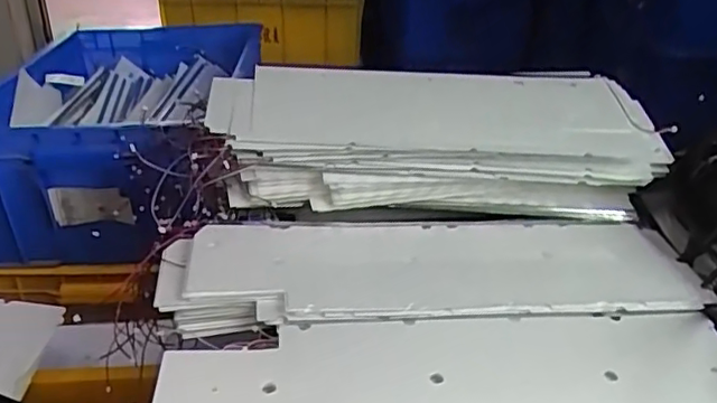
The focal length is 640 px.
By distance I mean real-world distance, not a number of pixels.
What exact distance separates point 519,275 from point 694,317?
0.163m

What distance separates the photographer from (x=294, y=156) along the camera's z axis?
605 millimetres

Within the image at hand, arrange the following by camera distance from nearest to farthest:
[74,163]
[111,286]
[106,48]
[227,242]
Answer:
[227,242] < [74,163] < [111,286] < [106,48]

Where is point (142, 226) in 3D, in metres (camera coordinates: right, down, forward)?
(-0.274, 0.032, 0.806)

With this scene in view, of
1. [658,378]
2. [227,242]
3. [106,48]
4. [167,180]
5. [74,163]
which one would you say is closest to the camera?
[658,378]

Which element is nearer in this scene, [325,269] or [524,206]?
[325,269]

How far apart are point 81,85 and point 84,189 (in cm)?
35.5

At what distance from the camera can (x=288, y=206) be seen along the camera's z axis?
634mm

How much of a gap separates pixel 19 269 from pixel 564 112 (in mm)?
712

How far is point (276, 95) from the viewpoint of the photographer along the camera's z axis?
69.7 centimetres

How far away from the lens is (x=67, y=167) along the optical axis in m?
0.786

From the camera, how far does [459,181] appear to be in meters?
0.639

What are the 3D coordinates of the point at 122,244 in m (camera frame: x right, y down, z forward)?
(-0.306, 0.056, 0.825)

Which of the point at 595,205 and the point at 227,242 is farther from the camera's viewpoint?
the point at 595,205

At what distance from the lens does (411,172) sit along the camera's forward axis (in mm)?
629

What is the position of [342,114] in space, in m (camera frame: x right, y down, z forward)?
(-0.019, -0.100, 0.735)

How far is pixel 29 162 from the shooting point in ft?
2.546

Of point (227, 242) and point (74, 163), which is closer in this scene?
point (227, 242)

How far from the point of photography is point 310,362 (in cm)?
46.1

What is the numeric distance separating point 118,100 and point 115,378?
0.634m

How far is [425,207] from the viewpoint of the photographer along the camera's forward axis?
2.124 feet

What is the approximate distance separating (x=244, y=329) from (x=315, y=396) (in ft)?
0.371

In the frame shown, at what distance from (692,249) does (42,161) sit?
0.733 meters
